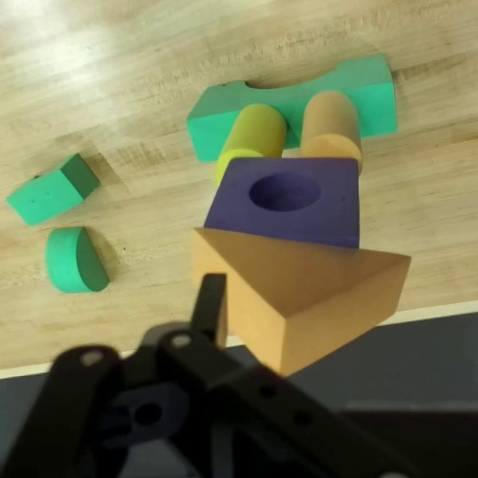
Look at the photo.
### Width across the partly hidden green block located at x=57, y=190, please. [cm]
3.8 centimeters

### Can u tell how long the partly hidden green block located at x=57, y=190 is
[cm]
8.2 centimeters

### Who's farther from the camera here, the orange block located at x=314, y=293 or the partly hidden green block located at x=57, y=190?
the partly hidden green block

